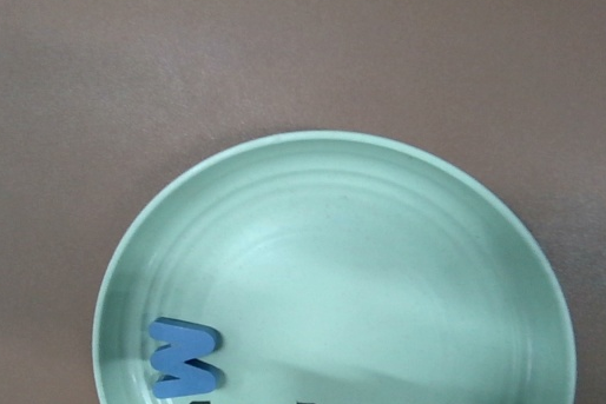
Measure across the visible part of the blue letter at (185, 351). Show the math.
Actual size ≈ 3.6 cm
Edges: (184, 322), (187, 395)
Apparent size = sqrt((187 - 184)^2 + (395 - 322)^2) = 73 px
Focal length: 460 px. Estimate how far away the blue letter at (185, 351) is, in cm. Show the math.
Distance from the camera = focal length * actual size / apparent size = 460 * 3.6 / 73 = 22.7 cm
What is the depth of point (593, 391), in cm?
20.1
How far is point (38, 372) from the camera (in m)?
0.241
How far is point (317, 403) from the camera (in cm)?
21.5
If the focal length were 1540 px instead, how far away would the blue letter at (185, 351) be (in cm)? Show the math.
Distance from the camera = focal length * actual size / apparent size = 1540 * 3.6 / 73 = 75.9 cm
